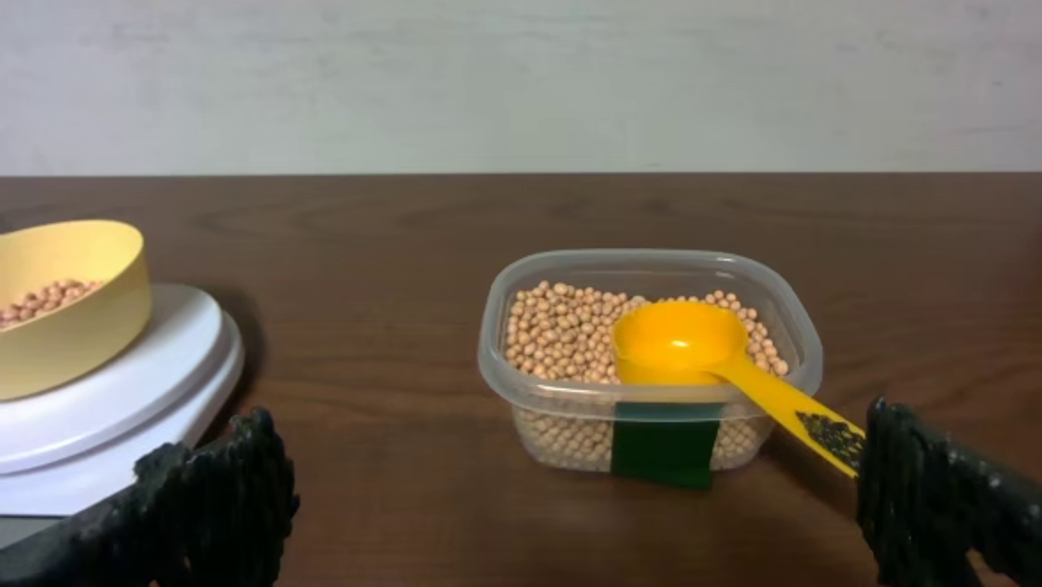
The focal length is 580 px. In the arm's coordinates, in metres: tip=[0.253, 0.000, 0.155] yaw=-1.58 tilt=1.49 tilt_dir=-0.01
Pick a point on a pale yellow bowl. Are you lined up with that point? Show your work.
Pale yellow bowl: pixel (61, 344)
Going straight down, the gripper lands: below the picture
Error right in the picture: about -0.232 m
Error up in the picture: about 0.143 m
Picture right, in the arm's axes = (cos(yaw), sin(yaw)) = (cos(-1.58), sin(-1.58)) = (-0.009, -1.000)
Picture up, in the arm's axes = (-sin(yaw), cos(yaw)) = (1.000, -0.009)
Move = error right * picture right + error up * picture up = -0.232 * (-0.009, -1.000) + 0.143 * (1.000, -0.009) = (0.145, 0.231) m
New position = tip + move = (0.253, 0.000) + (0.145, 0.231) = (0.398, 0.231) m
Length of the move = sqrt(0.145^2 + 0.231^2) = 0.273 m
Lined up (within 0.02 m)? 0.273 >= 0.02, so no
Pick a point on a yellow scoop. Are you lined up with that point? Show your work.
Yellow scoop: pixel (679, 337)
Going straight down, the gripper lands: below the picture
Error right in the picture: about 0.055 m
Error up in the picture: about 0.164 m
Picture right, in the arm's axes = (cos(yaw), sin(yaw)) = (cos(-1.58), sin(-1.58)) = (-0.009, -1.000)
Picture up, in the arm's axes = (-sin(yaw), cos(yaw)) = (1.000, -0.009)
Move = error right * picture right + error up * picture up = 0.055 * (-0.009, -1.000) + 0.164 * (1.000, -0.009) = (0.164, -0.056) m
New position = tip + move = (0.253, 0.000) + (0.164, -0.056) = (0.417, -0.056) m
Length of the move = sqrt(0.164^2 + (-0.056)^2) = 0.173 m
Lined up (within 0.02 m)? 0.173 >= 0.02, so no
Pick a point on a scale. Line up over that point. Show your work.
Scale: pixel (144, 403)
Going straight down, the gripper lands: below the picture
Error right in the picture: about -0.209 m
Error up in the picture: about 0.145 m
Picture right, in the arm's axes = (cos(yaw), sin(yaw)) = (cos(-1.58), sin(-1.58)) = (-0.009, -1.000)
Picture up, in the arm's axes = (-sin(yaw), cos(yaw)) = (1.000, -0.009)
Move = error right * picture right + error up * picture up = -0.209 * (-0.009, -1.000) + 0.145 * (1.000, -0.009) = (0.147, 0.208) m
New position = tip + move = (0.253, 0.000) + (0.147, 0.208) = (0.400, 0.208) m
Length of the move = sqrt(0.147^2 + 0.208^2) = 0.255 m
Lined up before the move (within 0.02 m)? 0.255 >= 0.02, so no
